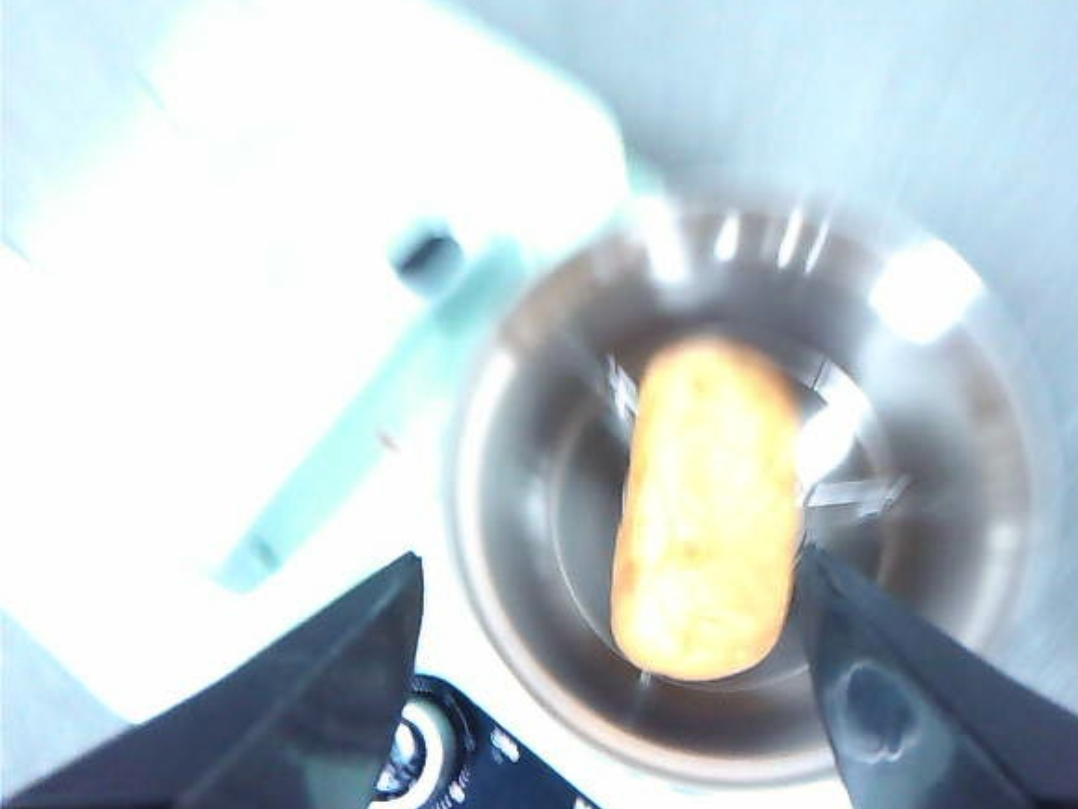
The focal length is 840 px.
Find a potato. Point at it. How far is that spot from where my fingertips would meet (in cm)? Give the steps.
Where the fingertips would meet: pixel (616, 575), depth ≈ 12.3 cm
Potato: pixel (709, 536), depth ≈ 21.2 cm
Forward = object depth - fingertip depth = 21.2 - 12.3 = 8.9 cm
Right of the fingertips ≈ 2.4 cm
Down from the fingertips ≈ 1.1 cm
Distance = √(forward² + right² + down²) = √(8.9² + 2.4² + 1.1²) = 9.3 cm
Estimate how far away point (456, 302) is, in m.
0.271
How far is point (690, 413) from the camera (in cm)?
22.2
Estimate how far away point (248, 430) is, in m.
0.238
